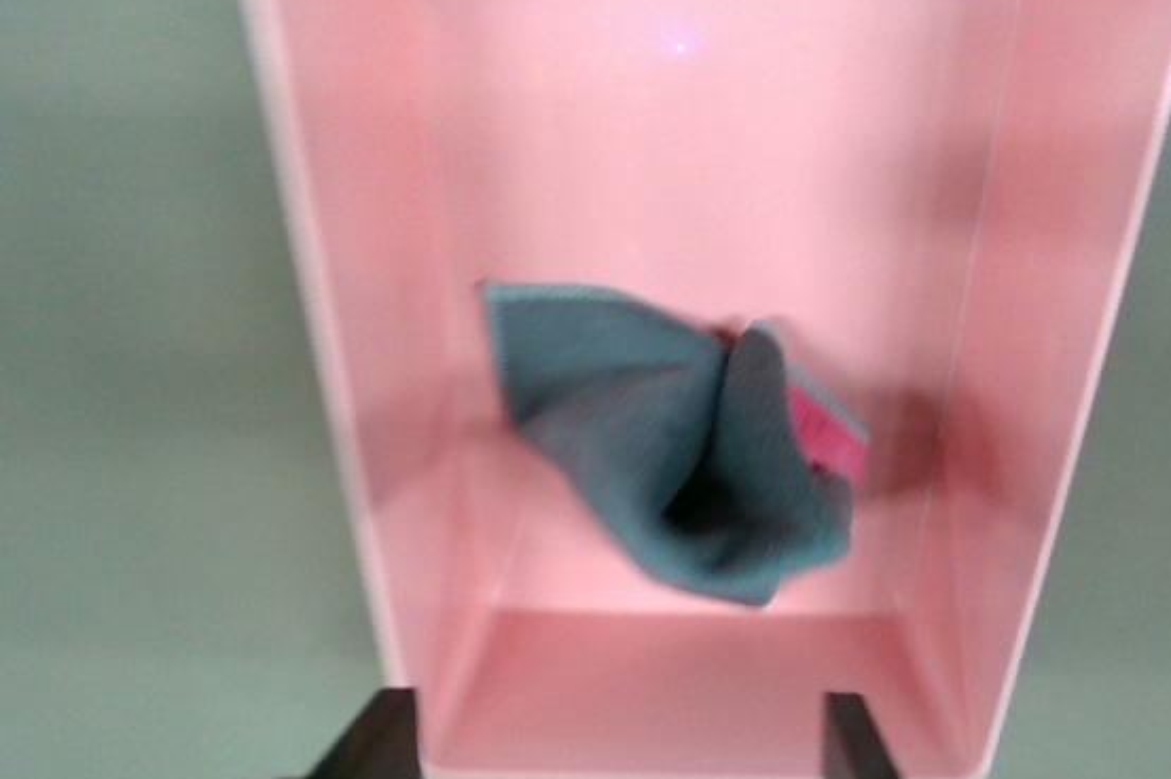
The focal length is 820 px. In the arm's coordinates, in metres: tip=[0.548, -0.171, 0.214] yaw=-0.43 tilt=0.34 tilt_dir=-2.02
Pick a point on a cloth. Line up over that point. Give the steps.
Cloth: pixel (674, 456)
Spot straight below the gripper: (655, 354)
Error right in the image ≈ 0.009 m
Error up in the image ≈ -0.027 m
Image right, in the arm's axes = (cos(yaw), sin(yaw)) = (cos(-0.43), sin(-0.43)) = (0.909, -0.417)
Image up, in the arm's axes = (-sin(yaw), cos(yaw)) = (0.417, 0.909)
Move = error right × image right + error up × image up = 0.009 × (0.909, -0.417) + (-0.027) × (0.417, 0.909) = (-0.003, -0.028) m
Goal = tip + move = (0.548, -0.171) + (-0.003, -0.028) = (0.545, -0.199) m
Length of the move = √((-0.003)² + (-0.028)²) = 0.028 m
Lined up before moving (within 0.02 m)? 0.028 ≥ 0.02, so no
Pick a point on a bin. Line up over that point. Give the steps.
Bin: pixel (331, 337)
Spot straight below the gripper: (655, 354)
Error right in the image ≈ -0.098 m
Error up in the image ≈ 0.038 m
Image right, in the arm's axes = (cos(yaw), sin(yaw)) = (cos(-0.43), sin(-0.43)) = (0.909, -0.417)
Image up, in the arm's axes = (-sin(yaw), cos(yaw)) = (0.417, 0.909)
Move = error right × image right + error up × image up = -0.098 × (0.909, -0.417) + 0.038 × (0.417, 0.909) = (-0.073, 0.075) m
Goal = tip + move = (0.548, -0.171) + (-0.073, 0.075) = (0.475, -0.096) m
Length of the move = √((-0.073)² + 0.075²) = 0.105 m
Lined up before moving (within 0.02 m)? 0.105 ≥ 0.02, so no
